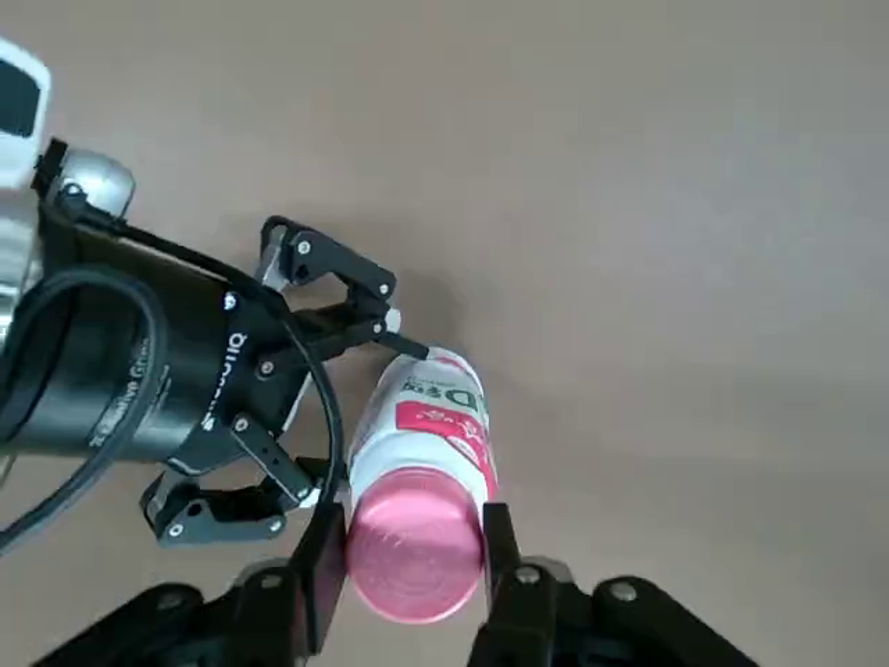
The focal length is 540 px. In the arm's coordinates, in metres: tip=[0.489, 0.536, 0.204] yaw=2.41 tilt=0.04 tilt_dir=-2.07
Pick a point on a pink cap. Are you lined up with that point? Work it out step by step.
Pink cap: pixel (413, 542)
Spot straight below the gripper: (416, 524)
Gap right in the image ≈ -0.001 m
Gap up in the image ≈ -0.002 m
Image right, in the arm's axes = (cos(yaw), sin(yaw)) = (cos(2.41), sin(2.41)) = (-0.744, 0.668)
Image up, in the arm's axes = (-sin(yaw), cos(yaw)) = (-0.668, -0.744)
Move = gap right × image right + gap up × image up = -0.001 × (-0.744, 0.668) + (-0.002) × (-0.668, -0.744) = (0.002, 0.001) m
Target = tip + move = (0.489, 0.536) + (0.002, 0.001) = (0.491, 0.537) m
Length of the move = √(0.002² + 0.001²) = 0.002 m
Lined up (within 0.02 m)? 0.002 < 0.02, so yes
